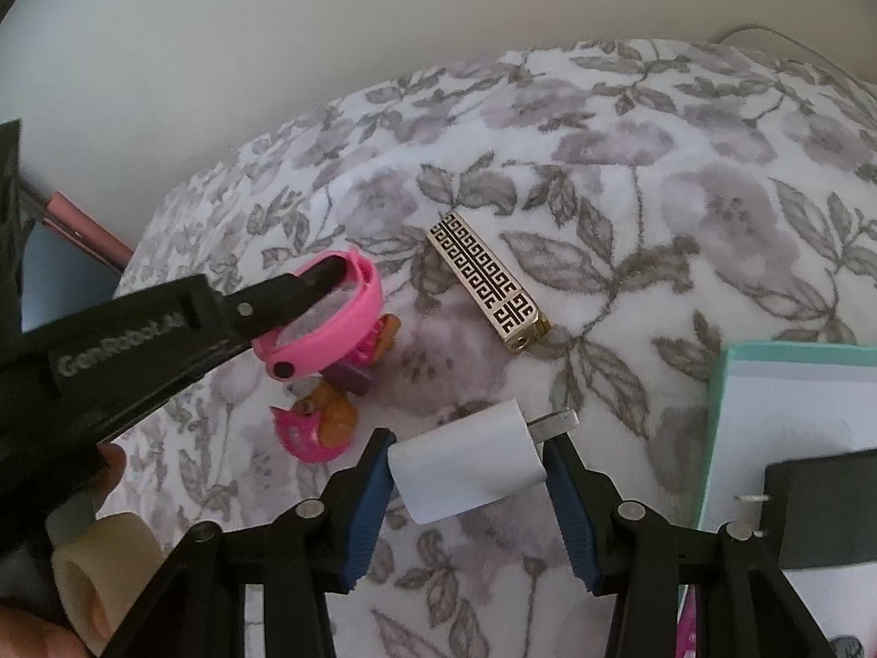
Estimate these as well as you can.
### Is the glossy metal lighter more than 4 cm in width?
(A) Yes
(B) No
(B)

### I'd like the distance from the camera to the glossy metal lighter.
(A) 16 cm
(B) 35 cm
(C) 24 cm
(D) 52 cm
(A)

